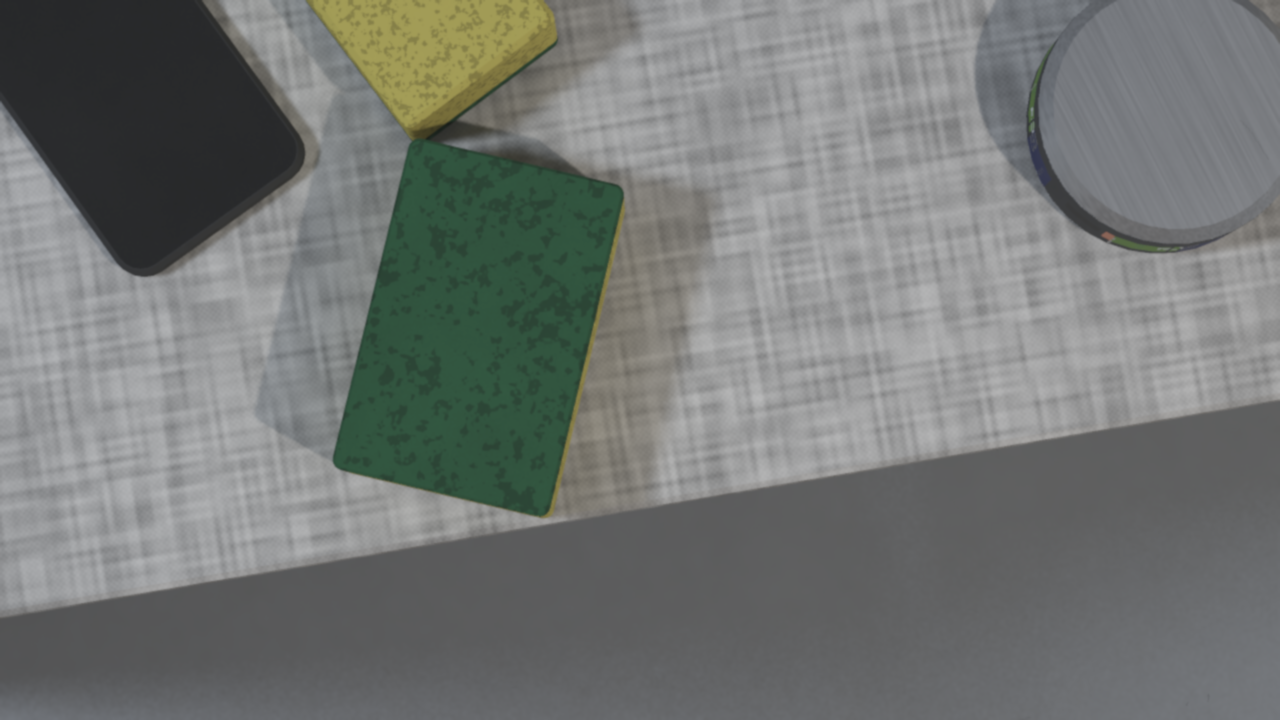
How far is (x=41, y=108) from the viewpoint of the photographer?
836 millimetres

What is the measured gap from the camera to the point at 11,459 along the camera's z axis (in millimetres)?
836

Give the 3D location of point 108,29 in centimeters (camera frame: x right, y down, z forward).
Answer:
(-17.2, -10.7, 83.8)

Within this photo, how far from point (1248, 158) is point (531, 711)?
3.327 ft

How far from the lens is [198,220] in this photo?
83.3 cm

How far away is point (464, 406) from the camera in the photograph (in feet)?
2.614

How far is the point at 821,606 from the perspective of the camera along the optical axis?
1745 millimetres

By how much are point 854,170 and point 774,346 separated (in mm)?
63

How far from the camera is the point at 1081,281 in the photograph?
840mm

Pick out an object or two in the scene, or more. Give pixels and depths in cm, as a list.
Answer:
- can [1159,121]: 80.8 cm

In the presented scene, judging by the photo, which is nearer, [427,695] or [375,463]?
[375,463]

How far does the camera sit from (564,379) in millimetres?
797

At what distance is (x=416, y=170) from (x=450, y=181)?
1.1 centimetres

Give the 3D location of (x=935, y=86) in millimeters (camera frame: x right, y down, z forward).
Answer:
(97, -89, 845)

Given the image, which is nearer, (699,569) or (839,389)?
(839,389)

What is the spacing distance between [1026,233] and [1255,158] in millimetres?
78

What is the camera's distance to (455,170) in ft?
2.633
